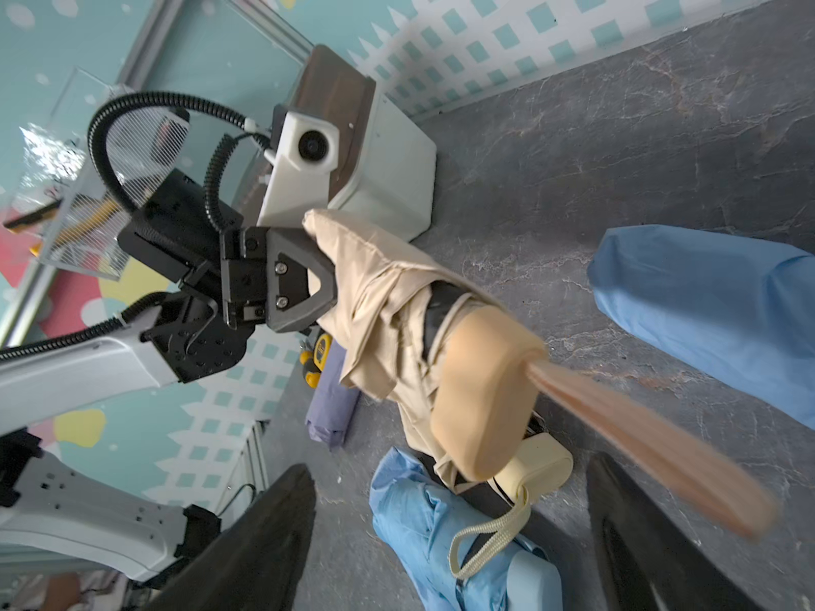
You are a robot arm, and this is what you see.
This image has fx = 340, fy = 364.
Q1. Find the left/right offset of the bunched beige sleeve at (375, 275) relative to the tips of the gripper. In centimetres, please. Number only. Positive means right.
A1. -2.9

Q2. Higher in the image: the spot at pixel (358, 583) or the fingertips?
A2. the fingertips

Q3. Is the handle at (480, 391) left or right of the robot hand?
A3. right

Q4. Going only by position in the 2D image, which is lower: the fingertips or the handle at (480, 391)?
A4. the fingertips

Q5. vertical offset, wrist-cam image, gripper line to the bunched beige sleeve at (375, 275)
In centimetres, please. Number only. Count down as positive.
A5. -3.2

